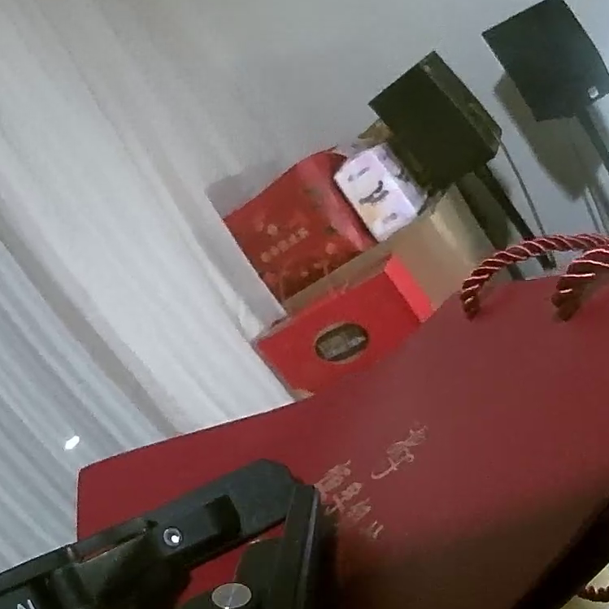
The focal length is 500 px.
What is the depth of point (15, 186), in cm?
61.7
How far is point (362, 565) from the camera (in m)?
0.10
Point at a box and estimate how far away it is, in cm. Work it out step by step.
Location: (298, 228)
Opposite edges: (277, 178), (335, 269)
Size in the image = √((335 - 277)² + (269 - 178)²) = 108 px
Real size ≈ 21.2 cm
Distance from the camera = focal length × real size / size in the image = 500 × 21.2 / 108 = 98.1 cm
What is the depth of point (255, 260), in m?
1.00
